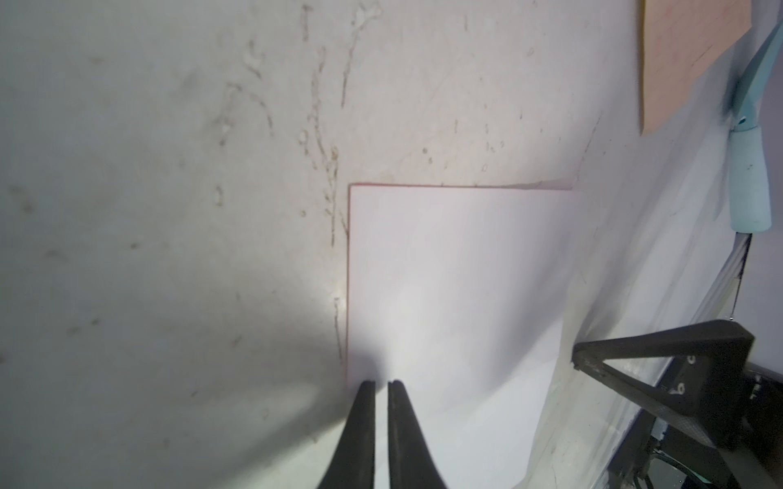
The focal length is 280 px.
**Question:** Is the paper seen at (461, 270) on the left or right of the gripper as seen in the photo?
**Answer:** right

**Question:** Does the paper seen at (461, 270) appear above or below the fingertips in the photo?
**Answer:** above

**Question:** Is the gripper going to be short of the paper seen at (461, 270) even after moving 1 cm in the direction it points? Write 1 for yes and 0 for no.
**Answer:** 1

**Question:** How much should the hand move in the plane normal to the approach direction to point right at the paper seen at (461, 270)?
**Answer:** 3.0 cm right, 2.9 cm up

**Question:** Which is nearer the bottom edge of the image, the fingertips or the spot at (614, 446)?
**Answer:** the spot at (614, 446)

